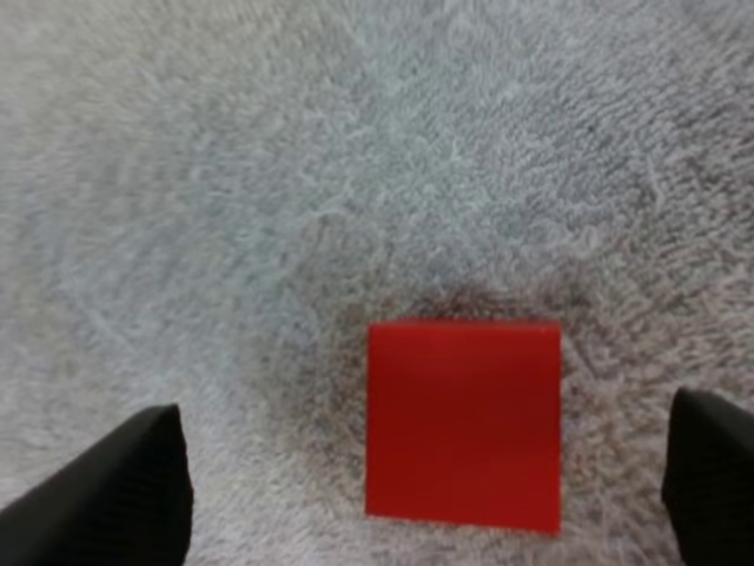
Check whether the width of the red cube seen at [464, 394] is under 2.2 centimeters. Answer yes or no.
no

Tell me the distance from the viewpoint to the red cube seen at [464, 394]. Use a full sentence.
The depth of the red cube seen at [464, 394] is 0.133 meters.

